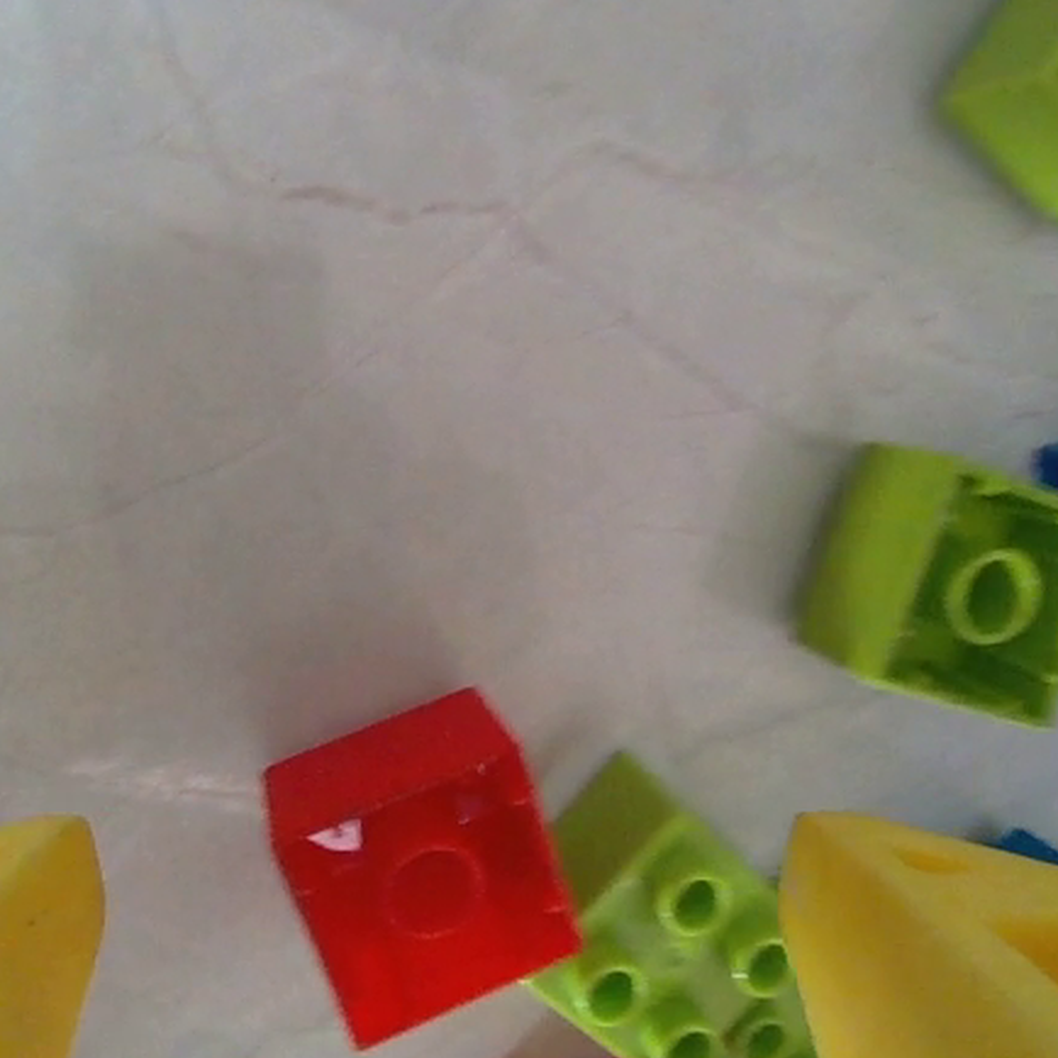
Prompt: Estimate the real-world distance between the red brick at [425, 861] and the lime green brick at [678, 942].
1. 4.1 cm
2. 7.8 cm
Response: 1

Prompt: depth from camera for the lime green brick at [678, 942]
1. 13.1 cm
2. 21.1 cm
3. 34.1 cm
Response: 1

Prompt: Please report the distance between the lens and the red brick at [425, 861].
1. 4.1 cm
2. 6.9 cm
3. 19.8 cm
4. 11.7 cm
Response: 4

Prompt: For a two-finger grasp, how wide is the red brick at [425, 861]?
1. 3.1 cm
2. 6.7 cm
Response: 1

